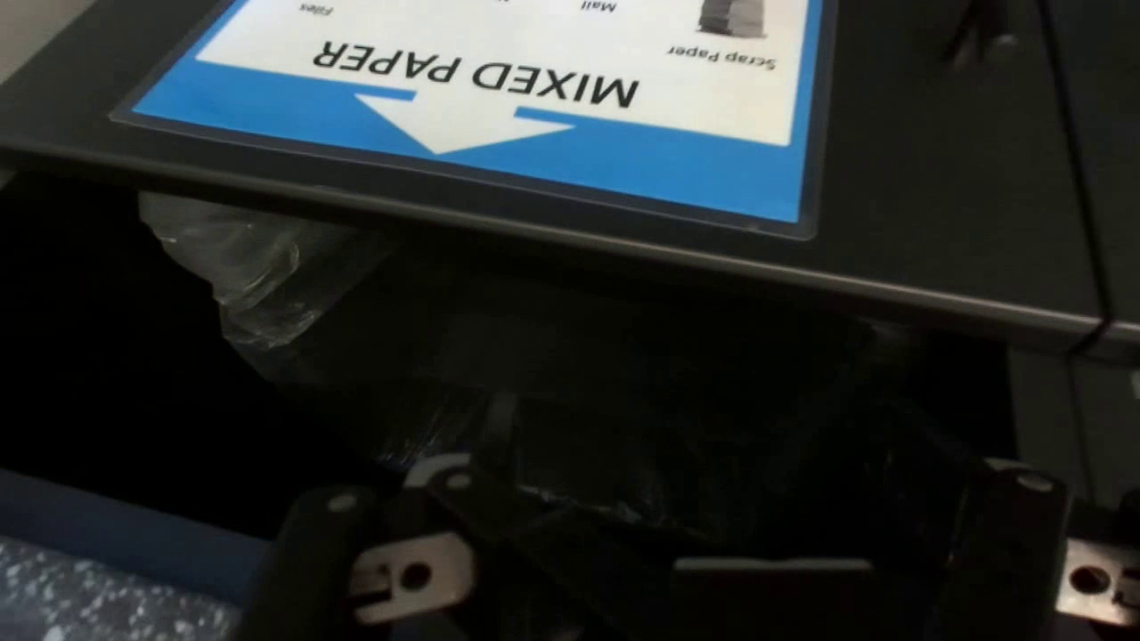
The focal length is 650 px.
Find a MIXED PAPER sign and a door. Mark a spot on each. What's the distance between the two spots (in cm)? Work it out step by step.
MIXED PAPER sign: at (499, 107), depth ≈ 27.7 cm
Door: at (926, 178), depth ≈ 24.6 cm
Difference in the image plane ≈ 16.8 cm
Depth difference = 27.7 - 24.6 = 3.1 cm
Straight-line distance = √(difference in the image plane² + depth difference²) = √(16.8² + 3.1²) = 17.1 cm
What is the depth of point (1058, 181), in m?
0.241
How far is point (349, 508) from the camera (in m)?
0.102
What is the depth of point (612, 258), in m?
0.241
